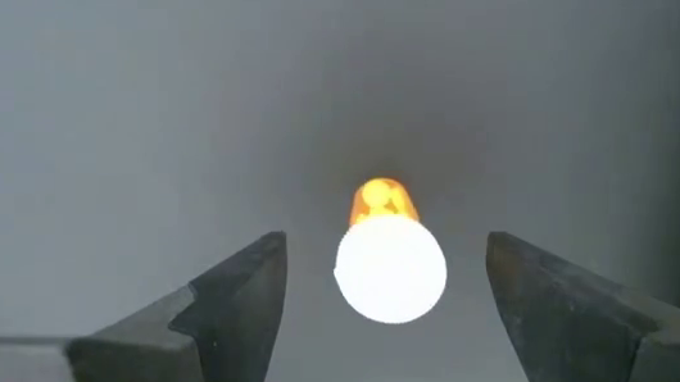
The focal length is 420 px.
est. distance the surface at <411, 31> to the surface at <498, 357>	14 cm
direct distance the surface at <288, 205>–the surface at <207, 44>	7 cm
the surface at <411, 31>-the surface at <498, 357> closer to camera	the surface at <411, 31>
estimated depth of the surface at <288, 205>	16 cm
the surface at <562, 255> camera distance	16 cm
